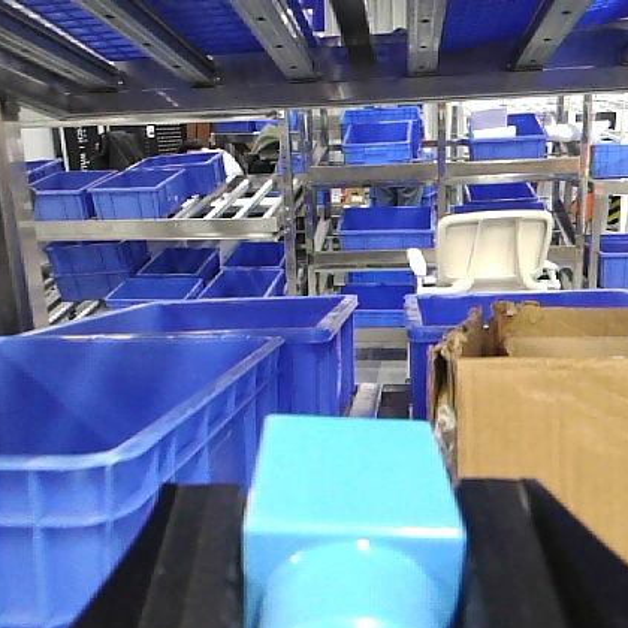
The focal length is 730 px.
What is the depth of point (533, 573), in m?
0.093
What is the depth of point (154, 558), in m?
0.093
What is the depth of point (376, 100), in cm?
104.0
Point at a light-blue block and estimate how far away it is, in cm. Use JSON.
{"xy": [353, 534], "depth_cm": 9.5}
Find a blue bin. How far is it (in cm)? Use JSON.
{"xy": [21, 527], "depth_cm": 34.1}
